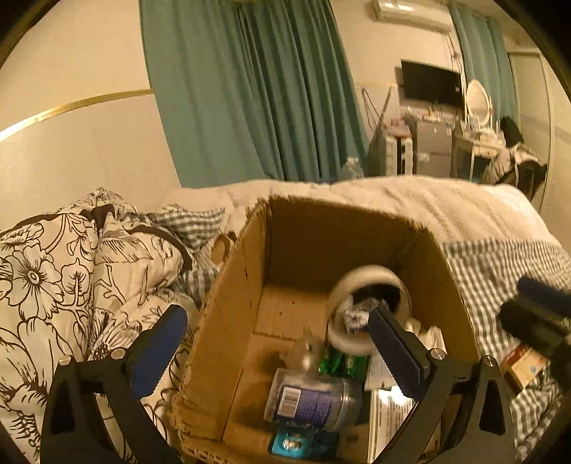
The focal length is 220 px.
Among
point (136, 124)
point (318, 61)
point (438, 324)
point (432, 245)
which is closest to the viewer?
point (438, 324)

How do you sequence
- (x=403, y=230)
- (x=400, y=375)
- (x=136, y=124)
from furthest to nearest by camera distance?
(x=136, y=124)
(x=403, y=230)
(x=400, y=375)

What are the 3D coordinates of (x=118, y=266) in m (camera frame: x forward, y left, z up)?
(0.189, 0.169, -0.024)

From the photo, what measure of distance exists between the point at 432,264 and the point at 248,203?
50.3cm

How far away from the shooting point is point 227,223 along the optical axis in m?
0.543

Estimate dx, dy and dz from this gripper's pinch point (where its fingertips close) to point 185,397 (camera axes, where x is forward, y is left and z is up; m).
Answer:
(-0.032, 0.054, -0.056)

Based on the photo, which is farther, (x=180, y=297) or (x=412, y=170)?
(x=412, y=170)

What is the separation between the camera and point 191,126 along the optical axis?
0.915 metres

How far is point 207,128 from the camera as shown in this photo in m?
1.063

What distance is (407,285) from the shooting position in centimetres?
26.4

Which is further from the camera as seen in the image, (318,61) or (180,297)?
(318,61)

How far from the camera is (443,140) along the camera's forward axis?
1.400m

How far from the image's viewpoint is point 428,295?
0.211 meters

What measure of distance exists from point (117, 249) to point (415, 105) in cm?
246.7

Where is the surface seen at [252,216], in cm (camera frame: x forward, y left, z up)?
(22.7, 2.5, 2.9)

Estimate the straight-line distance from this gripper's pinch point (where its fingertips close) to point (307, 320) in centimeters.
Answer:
18.0

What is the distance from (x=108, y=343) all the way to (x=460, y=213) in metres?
0.653

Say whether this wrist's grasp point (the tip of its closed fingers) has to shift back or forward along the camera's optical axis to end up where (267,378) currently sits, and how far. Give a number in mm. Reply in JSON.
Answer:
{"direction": "forward", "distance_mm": 99}

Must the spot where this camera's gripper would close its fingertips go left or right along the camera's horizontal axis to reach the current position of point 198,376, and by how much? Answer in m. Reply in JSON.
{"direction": "left", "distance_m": 0.052}

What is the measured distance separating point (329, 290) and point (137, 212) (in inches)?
14.89

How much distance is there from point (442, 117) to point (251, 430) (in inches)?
103.93

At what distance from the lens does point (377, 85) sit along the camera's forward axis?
1565 millimetres

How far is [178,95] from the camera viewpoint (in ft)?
2.558

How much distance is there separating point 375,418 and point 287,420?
0.076 meters

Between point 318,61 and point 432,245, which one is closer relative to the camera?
point 432,245

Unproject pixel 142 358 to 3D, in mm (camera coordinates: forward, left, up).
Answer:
(61, 49, -42)

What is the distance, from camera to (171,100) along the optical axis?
73.3 cm
